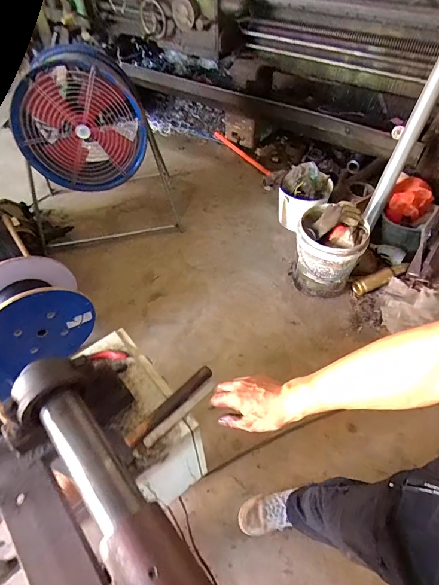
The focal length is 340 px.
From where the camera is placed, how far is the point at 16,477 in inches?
22.40

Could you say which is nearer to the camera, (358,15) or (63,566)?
(63,566)

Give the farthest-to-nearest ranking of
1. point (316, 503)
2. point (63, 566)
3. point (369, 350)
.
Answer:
point (316, 503) → point (63, 566) → point (369, 350)

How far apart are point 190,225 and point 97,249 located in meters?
0.524

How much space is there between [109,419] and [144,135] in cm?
135.5

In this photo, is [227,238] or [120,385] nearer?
[120,385]

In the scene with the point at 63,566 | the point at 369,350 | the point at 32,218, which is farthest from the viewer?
the point at 32,218

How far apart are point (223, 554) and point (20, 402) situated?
83.4cm

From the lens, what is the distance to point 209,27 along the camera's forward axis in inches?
71.64

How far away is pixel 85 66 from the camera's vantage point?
1389 mm

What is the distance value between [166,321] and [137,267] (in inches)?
15.77

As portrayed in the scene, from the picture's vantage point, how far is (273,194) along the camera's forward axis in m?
2.104

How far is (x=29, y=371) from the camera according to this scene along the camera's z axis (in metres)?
0.565

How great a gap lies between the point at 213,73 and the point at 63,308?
2026 millimetres

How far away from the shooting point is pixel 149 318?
62.22 inches

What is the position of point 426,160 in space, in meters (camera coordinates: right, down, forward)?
(1.011, -0.643, 1.665)

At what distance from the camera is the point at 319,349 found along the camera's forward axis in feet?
4.825

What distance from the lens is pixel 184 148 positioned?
2628 mm

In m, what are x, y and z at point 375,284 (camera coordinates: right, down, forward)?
(0.733, -0.038, 1.601)

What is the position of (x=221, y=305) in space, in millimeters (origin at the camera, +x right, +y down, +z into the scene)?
(11, 62, 1661)

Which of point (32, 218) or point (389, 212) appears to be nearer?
point (389, 212)

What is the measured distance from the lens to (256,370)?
144.9 centimetres

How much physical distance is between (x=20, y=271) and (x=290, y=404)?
1211 mm
